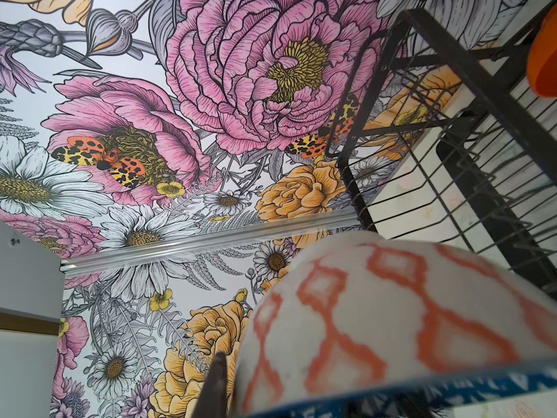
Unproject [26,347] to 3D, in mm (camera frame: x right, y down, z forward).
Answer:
(-1795, 917, 1522)

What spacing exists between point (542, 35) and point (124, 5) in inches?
16.77

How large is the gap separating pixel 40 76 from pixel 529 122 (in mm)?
488

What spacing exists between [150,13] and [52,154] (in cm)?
29.1

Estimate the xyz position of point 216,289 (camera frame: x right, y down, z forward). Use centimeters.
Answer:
(-18.8, 22.2, 72.4)

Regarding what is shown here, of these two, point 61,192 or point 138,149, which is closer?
point 138,149

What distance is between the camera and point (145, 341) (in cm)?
63.4

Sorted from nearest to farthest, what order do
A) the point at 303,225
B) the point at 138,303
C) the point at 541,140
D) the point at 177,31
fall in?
1. the point at 541,140
2. the point at 177,31
3. the point at 138,303
4. the point at 303,225

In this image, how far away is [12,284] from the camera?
1.509m

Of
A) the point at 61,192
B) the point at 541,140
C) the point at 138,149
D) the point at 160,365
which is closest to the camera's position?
the point at 541,140

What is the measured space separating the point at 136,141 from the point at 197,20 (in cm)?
21.7

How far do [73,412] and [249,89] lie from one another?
795 millimetres

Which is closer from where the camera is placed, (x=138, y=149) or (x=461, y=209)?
(x=138, y=149)

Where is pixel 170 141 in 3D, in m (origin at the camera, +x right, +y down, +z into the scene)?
(-0.199, -0.113, 0.443)

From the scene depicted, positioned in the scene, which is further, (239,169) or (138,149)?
(239,169)

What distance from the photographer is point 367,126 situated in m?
0.557

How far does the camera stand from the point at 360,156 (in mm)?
641

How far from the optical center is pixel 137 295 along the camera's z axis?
68.2 centimetres

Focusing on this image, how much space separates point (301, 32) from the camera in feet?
1.168

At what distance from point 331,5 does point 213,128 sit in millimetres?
232

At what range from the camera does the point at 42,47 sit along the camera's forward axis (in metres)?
0.272

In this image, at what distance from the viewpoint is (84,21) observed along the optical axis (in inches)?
10.58

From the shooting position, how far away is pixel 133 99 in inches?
14.15
